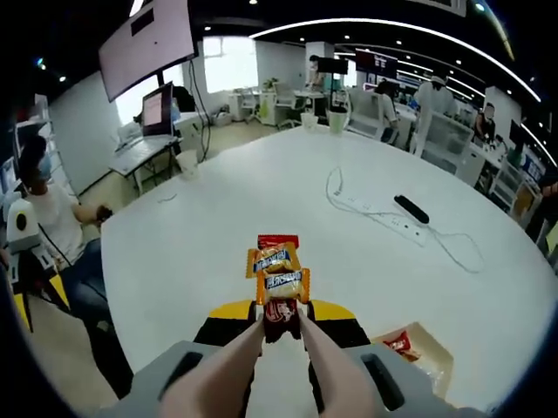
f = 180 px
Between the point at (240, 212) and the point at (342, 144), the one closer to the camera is the point at (240, 212).
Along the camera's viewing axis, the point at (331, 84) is 274.3cm out.
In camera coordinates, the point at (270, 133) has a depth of 316.4cm.
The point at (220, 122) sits 380.0cm from the camera.
